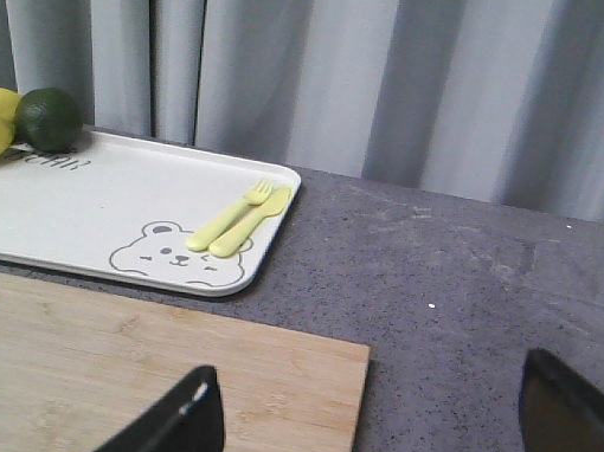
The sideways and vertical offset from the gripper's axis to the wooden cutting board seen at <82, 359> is 188 millimetres to the left and 135 millimetres down.
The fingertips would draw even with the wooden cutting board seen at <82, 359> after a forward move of 232 millimetres.
